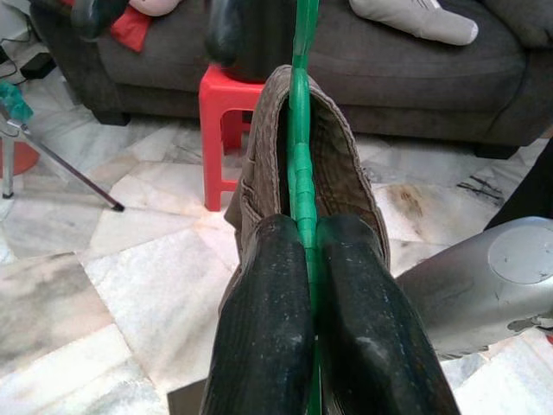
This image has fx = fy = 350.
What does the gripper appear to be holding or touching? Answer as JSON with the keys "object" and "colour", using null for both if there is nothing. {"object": "fabric item", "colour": "brown"}
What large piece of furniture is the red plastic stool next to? A dark grey sofa
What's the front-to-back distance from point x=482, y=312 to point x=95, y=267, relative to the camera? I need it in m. 0.703
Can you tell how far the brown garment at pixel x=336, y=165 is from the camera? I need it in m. 0.151
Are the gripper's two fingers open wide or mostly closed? The gripper's fingers are mostly closed, lying close together.
